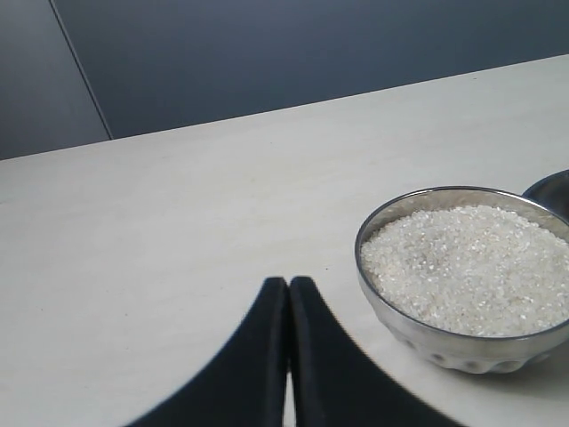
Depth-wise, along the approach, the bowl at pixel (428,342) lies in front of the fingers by 9 cm.
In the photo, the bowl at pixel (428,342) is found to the right of the gripper.
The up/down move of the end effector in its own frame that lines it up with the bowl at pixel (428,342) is 9 cm down.
